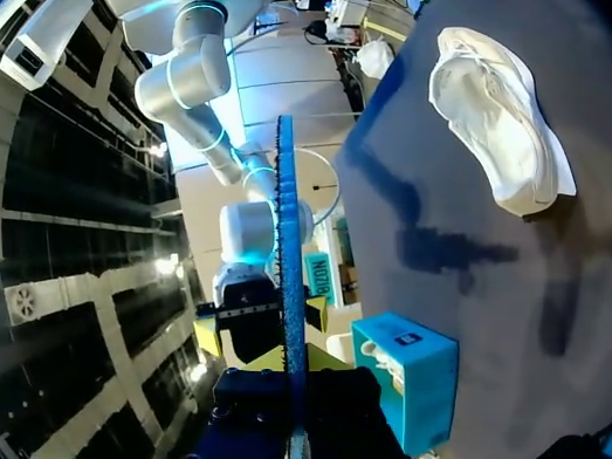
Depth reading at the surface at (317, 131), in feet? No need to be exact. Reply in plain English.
7 ft or so.

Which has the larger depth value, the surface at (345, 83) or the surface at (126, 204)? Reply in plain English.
I think the surface at (126, 204).

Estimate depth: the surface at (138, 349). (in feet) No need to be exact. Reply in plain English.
Around 14 ft.

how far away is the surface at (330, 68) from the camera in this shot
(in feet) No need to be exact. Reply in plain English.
8 ft from the camera.

